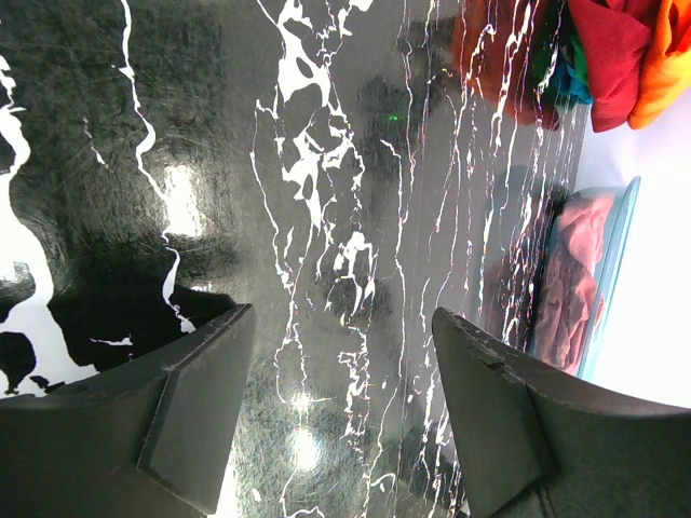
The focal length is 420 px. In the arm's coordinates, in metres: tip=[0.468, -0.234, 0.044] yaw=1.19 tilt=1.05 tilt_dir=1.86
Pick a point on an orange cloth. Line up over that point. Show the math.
Orange cloth: pixel (665, 75)
Where the gripper would land: (280, 297)
Error right in the image ~ 0.406 m
Error up in the image ~ 0.119 m
Image right, in the arm's axes = (cos(yaw), sin(yaw)) = (cos(1.19), sin(1.19)) = (0.372, 0.928)
Image up, in the arm's axes = (-sin(yaw), cos(yaw)) = (-0.928, 0.372)
Move = error right * image right + error up * image up = 0.406 * (0.372, 0.928) + 0.119 * (-0.928, 0.372) = (0.041, 0.421) m
Goal = tip + move = (0.468, -0.234) + (0.041, 0.421) = (0.509, 0.187) m
Distance to move = sqrt(0.041**2 + 0.421**2) = 0.423 m
Lined up before moving (within 0.02 m)? 0.423 >= 0.02, so no
